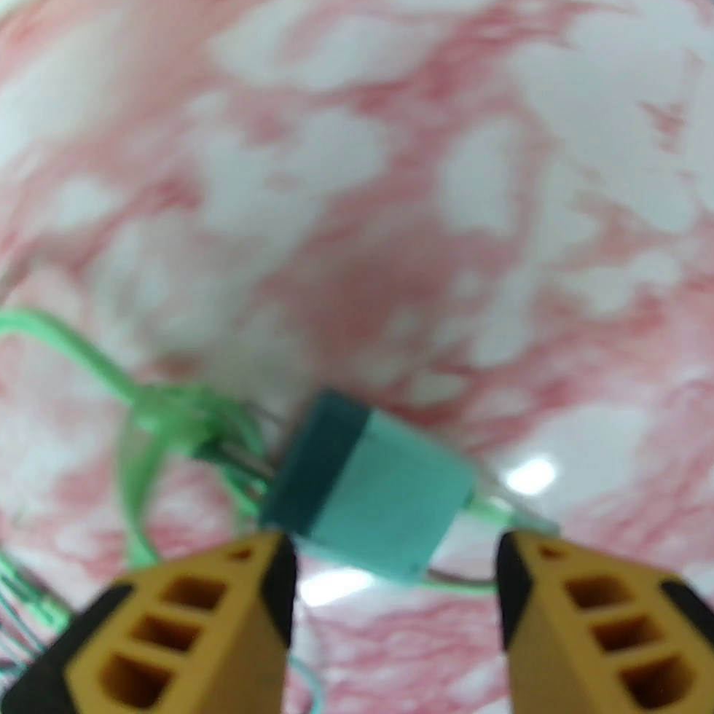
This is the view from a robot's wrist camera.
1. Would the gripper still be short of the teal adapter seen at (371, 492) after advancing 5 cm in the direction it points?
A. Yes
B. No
B
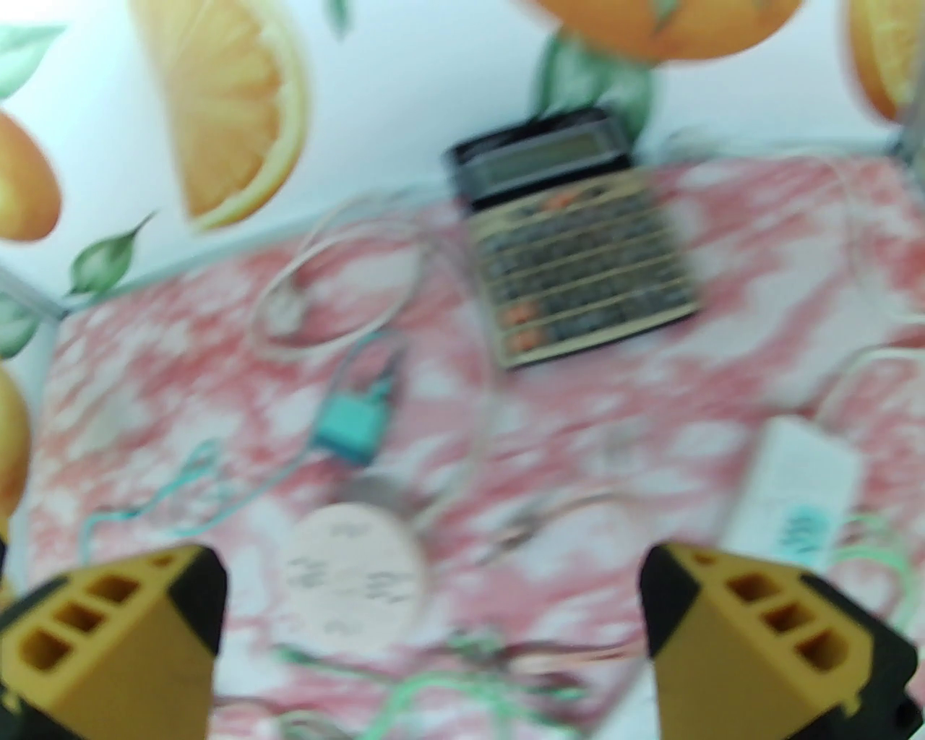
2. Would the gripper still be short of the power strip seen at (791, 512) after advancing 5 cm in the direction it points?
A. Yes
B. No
A
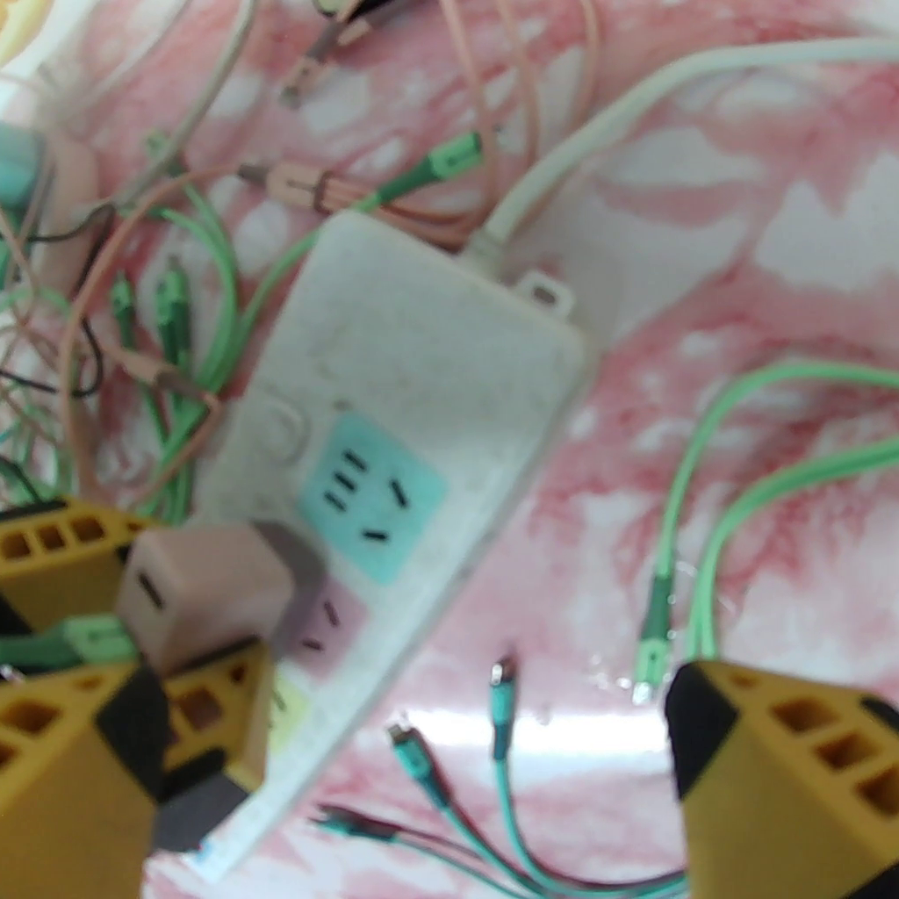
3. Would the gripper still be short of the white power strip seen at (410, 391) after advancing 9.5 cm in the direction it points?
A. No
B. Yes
A
